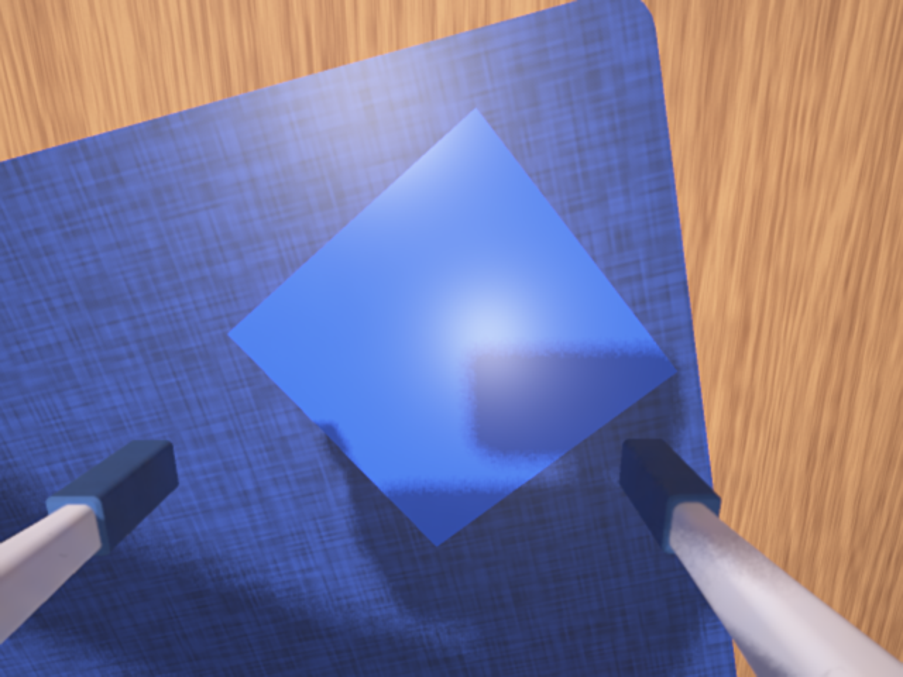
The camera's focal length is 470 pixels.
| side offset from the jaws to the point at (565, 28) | 1.8 in right |
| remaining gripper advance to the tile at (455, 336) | 2.7 in |
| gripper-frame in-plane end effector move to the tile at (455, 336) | 0.5 in right, then 0.4 in up |
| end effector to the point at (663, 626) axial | 3.1 in |
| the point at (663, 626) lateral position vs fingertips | 3.9 in right |
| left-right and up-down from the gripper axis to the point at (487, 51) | 0.9 in right, then 3.8 in up |
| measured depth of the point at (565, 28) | 5.7 in |
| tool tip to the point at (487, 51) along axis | 3.1 in |
